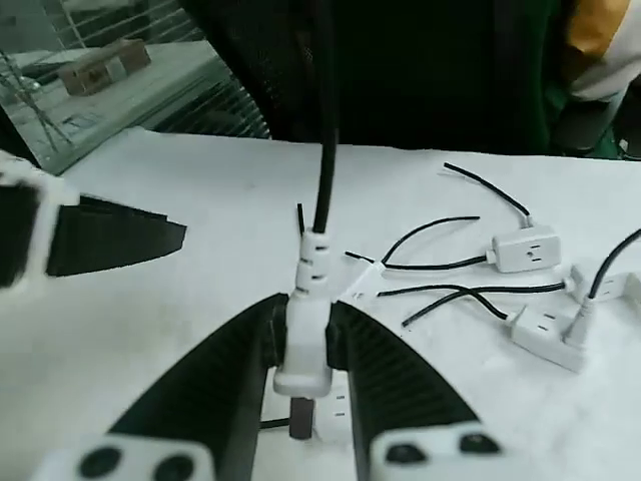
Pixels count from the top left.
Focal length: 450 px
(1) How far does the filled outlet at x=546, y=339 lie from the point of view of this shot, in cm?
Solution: 30.1 centimetres, roughly.
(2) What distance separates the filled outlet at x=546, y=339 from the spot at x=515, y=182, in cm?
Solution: Approximately 21.3 centimetres.
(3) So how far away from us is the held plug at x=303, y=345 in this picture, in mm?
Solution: That's 124 millimetres.
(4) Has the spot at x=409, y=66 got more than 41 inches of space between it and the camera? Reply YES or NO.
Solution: NO
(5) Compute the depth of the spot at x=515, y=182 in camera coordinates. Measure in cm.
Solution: Depth: 46.7 centimetres.
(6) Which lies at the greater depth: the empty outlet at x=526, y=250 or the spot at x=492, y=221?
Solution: The spot at x=492, y=221 is more distant.
